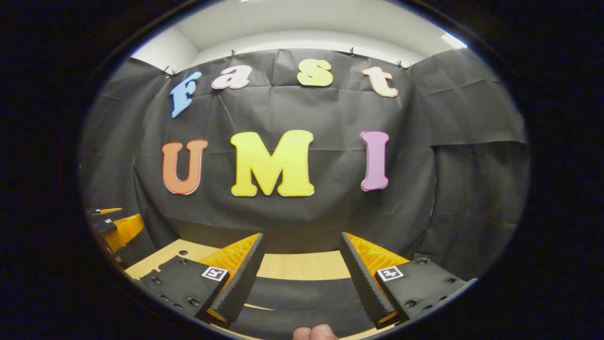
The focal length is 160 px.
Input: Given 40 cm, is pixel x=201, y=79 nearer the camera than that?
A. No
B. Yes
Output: A.
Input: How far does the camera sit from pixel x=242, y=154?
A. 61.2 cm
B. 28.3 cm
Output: A.
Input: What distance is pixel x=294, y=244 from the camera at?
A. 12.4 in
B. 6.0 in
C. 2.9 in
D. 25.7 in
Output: D.
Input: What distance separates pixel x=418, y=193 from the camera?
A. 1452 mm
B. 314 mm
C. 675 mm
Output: C.
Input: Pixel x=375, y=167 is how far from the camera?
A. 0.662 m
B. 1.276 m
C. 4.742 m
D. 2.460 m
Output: A.
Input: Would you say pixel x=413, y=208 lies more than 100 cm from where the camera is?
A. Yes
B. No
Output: B.
